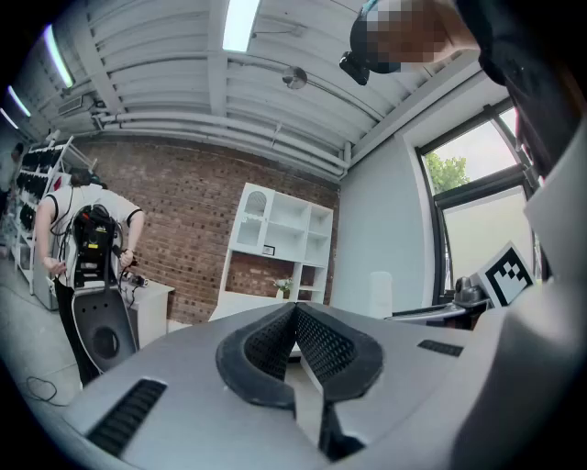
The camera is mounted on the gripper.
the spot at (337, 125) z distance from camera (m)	1.49
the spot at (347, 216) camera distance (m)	1.84
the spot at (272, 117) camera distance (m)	1.47
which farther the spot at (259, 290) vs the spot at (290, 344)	spot at (259, 290)
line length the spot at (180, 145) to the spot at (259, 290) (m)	2.14
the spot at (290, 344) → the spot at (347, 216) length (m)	1.93
